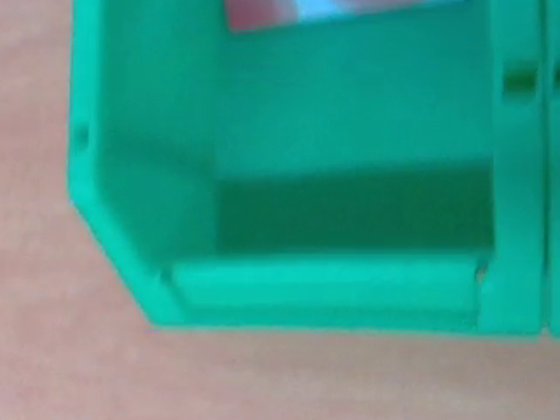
Measured from the camera, the point at (x=259, y=309) is 0.215 m away.
Going straight from the point at (x=442, y=47) to the green bin located at (x=328, y=208) covers 0.064 m.
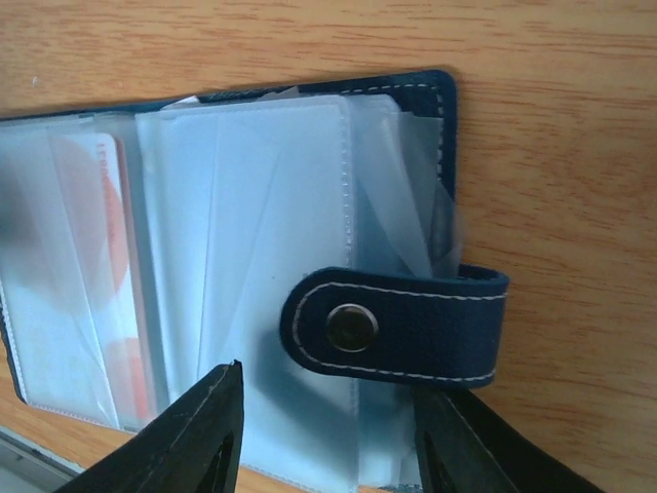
Measured from the camera, the point at (x=226, y=465) is 0.082 m away.
Going straight from the red-and-white credit card located at (x=115, y=226) to the point at (x=486, y=55) covers 0.100 m.
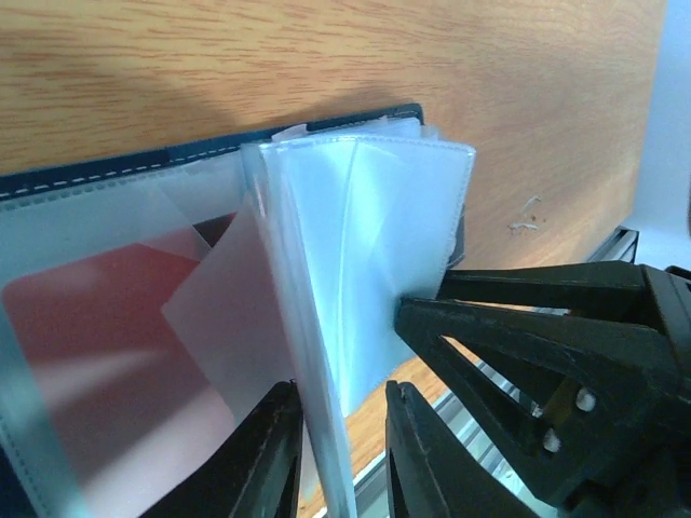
Measured from the camera, the point at (x=598, y=460) is 0.120 m away.
Going straight from the red credit card located at (x=97, y=323) to the point at (x=555, y=332) covers 0.121 m.
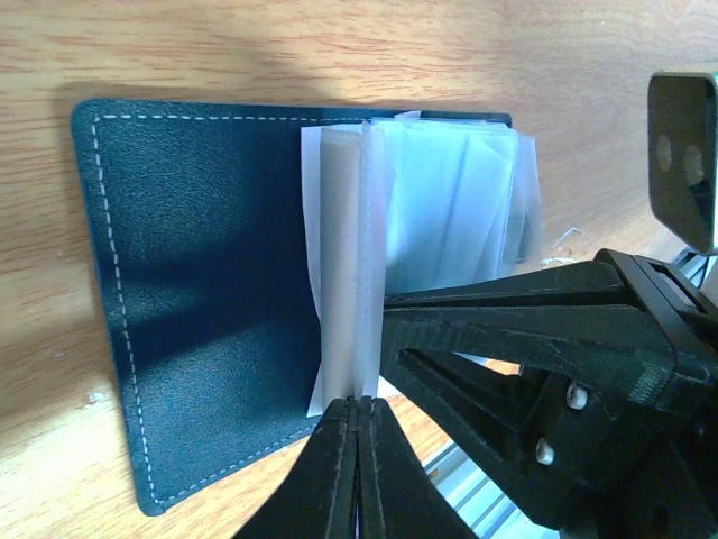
Measured from the camera, the point at (x=223, y=485) is 0.133 m away.
Going straight from the point at (x=408, y=246) to the card holder located at (x=202, y=302) covers 0.069 m.
